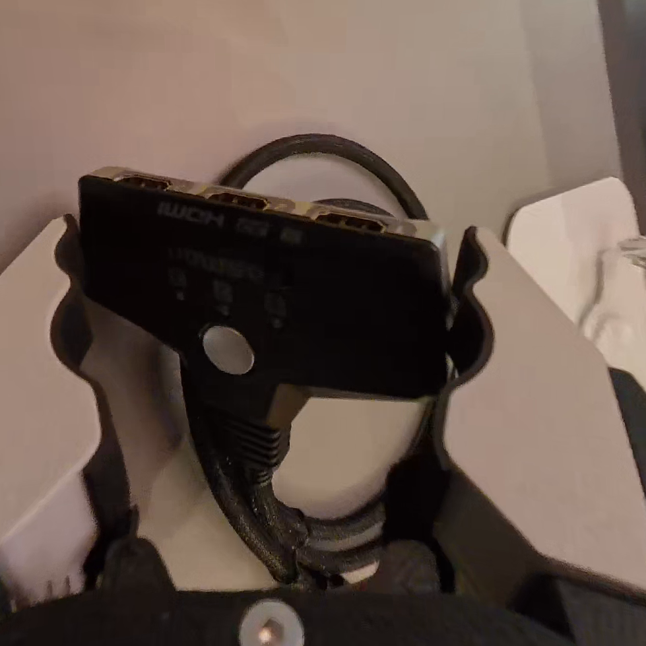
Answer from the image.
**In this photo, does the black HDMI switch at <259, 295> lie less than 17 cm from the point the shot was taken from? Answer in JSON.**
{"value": true}

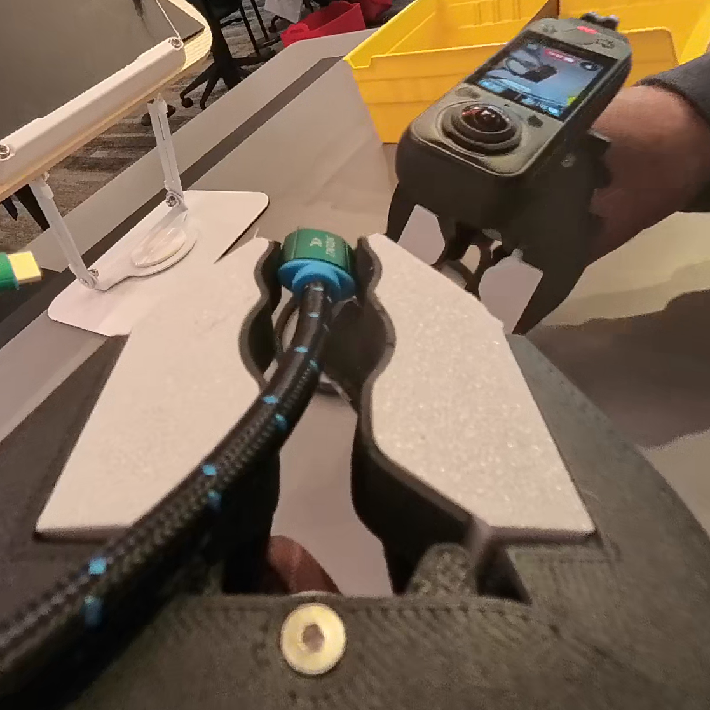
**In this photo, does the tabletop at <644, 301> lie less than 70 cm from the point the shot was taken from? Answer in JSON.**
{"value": true}

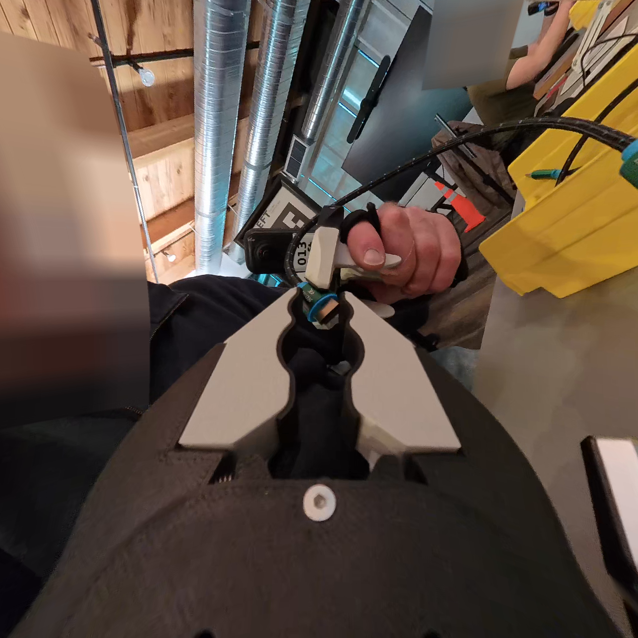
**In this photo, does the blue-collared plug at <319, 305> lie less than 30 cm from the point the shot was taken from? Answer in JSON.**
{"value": true}

